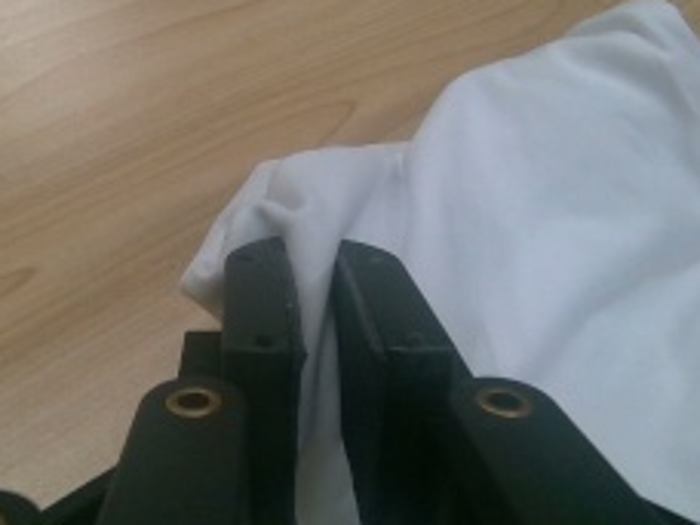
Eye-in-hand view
### Depth estimate for the point at (139, 32), please. (in cm)
19.0

### Estimate the camera's range to the point at (72, 287). (in cm)
14.6

### Based on this photo, what's the distance between the point at (121, 505) and the point at (72, 287)? (in cm)
10.3

### What's the depth to the point at (102, 268)? (in cm)
15.0

### What's farther from the viewpoint: the point at (262, 23) or the point at (121, 505)?
point at (262, 23)

